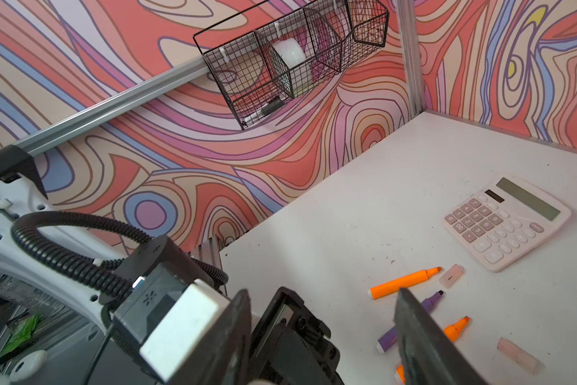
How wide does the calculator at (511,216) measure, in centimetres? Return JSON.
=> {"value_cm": 15.1}
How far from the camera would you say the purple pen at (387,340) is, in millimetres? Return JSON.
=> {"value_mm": 350}
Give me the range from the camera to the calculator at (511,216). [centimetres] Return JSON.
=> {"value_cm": 41.4}
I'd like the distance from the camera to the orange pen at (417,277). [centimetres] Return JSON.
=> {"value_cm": 40.2}
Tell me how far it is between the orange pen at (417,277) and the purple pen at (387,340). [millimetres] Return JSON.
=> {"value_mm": 100}
